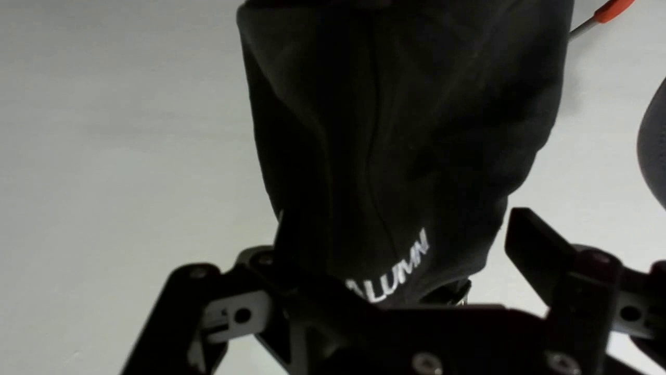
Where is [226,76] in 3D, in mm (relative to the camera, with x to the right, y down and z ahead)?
(-215, -220, 755)

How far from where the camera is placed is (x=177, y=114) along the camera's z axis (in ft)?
2.365

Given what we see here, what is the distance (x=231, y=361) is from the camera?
566mm

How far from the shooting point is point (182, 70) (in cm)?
76.3

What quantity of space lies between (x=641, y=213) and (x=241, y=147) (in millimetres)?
681

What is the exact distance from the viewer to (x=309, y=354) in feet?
0.332

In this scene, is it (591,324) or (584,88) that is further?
(584,88)

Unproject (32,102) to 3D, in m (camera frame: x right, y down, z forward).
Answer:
(-0.587, -0.166, 0.740)

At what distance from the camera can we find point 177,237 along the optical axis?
2.055 ft

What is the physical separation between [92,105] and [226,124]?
26.6 centimetres

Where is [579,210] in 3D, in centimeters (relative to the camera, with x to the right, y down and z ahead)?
(40.1, 3.7, 62.6)

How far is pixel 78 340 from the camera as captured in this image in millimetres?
567

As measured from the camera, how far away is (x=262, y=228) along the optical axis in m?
0.631

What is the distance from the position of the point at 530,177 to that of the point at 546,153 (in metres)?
0.059

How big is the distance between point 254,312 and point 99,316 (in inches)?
23.32

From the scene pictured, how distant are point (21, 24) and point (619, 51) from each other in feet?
4.088

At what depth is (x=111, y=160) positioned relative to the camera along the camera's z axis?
0.685 metres

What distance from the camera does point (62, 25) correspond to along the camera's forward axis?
32.32 inches

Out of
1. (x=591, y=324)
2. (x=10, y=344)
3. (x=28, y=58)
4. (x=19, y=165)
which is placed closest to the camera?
(x=591, y=324)

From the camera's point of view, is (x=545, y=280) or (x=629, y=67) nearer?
(x=545, y=280)

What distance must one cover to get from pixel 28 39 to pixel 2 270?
0.501m

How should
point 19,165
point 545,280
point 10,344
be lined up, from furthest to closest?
point 19,165, point 10,344, point 545,280

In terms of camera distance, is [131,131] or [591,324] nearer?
[591,324]
